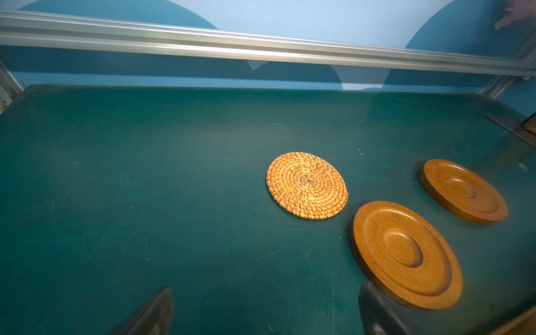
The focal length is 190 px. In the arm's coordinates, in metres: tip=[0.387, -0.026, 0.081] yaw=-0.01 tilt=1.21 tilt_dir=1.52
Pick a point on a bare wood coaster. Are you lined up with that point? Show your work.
Bare wood coaster: pixel (404, 256)
Going straight down, the gripper lands at: (254, 306)
Gap right in the image ~ 0.146 m
Gap up in the image ~ 0.040 m
Image right, in the arm's axes = (cos(yaw), sin(yaw)) = (cos(-0.01), sin(-0.01)) = (1.000, -0.010)
Image up, in the arm's axes = (-sin(yaw), cos(yaw)) = (0.010, 1.000)
Move = gap right * image right + gap up * image up = 0.146 * (1.000, -0.010) + 0.040 * (0.010, 1.000) = (0.146, 0.039) m
Goal = tip + move = (0.387, -0.026) + (0.146, 0.039) = (0.533, 0.013) m
Distance to move = sqrt(0.146**2 + 0.039**2) = 0.151 m
Lined up (within 0.02 m)? 0.151 >= 0.02, so no
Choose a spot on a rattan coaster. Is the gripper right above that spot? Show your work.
Rattan coaster: pixel (306, 183)
Going straight down, the gripper lands at: (254, 306)
Gap right in the image ~ 0.058 m
Gap up in the image ~ 0.120 m
Image right, in the arm's axes = (cos(yaw), sin(yaw)) = (cos(-0.01), sin(-0.01)) = (1.000, -0.010)
Image up, in the arm's axes = (-sin(yaw), cos(yaw)) = (0.010, 1.000)
Move = gap right * image right + gap up * image up = 0.058 * (1.000, -0.010) + 0.120 * (0.010, 1.000) = (0.059, 0.119) m
Goal = tip + move = (0.387, -0.026) + (0.059, 0.119) = (0.446, 0.093) m
Distance to move = sqrt(0.059**2 + 0.119**2) = 0.133 m
Lined up (within 0.02 m)? 0.133 >= 0.02, so no
